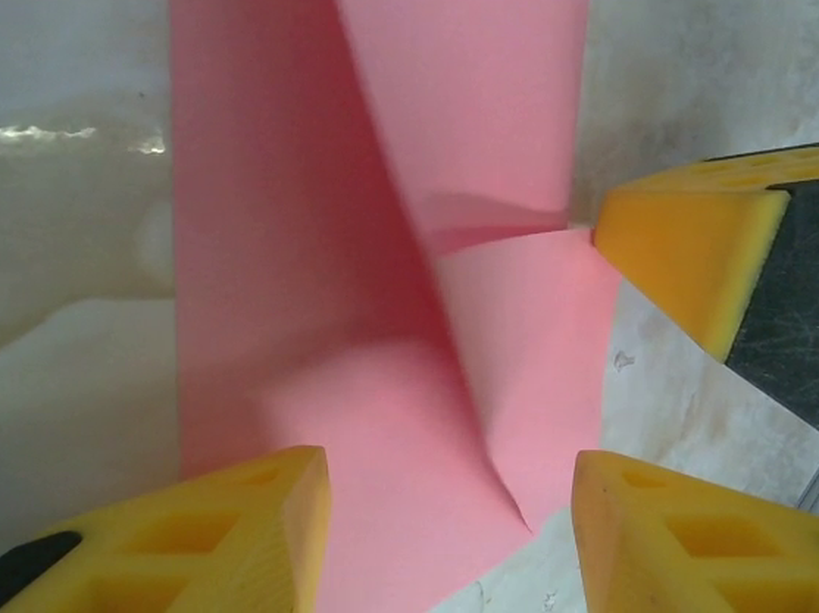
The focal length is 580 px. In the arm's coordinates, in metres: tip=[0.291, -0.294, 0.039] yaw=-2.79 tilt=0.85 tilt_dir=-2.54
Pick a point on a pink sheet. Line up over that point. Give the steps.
Pink sheet: at (452, 410)
Going straight down, the gripper lands at: (355, 421)
Gap right in the image ≈ 0.027 m
Gap up in the image ≈ -0.008 m
Image right, in the arm's axes = (cos(yaw), sin(yaw)) = (cos(-2.79), sin(-2.79)) = (-0.939, -0.344)
Image up, in the arm's axes = (-sin(yaw), cos(yaw)) = (0.344, -0.939)
Move = gap right × image right + gap up × image up = 0.027 × (-0.939, -0.344) + (-0.008) × (0.344, -0.939) = (-0.028, -0.002) m
Goal = tip + move = (0.291, -0.294) + (-0.028, -0.002) = (0.263, -0.296) m
Length of the move = √((-0.028)² + (-0.002)²) = 0.028 m
Lined up before the move (within 0.02 m)? 0.028 ≥ 0.02, so no
